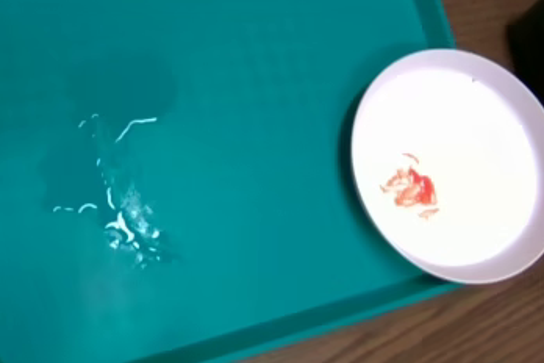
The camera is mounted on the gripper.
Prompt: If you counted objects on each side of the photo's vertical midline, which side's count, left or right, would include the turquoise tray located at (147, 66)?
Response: Left

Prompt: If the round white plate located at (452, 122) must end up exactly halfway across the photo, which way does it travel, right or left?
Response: Left

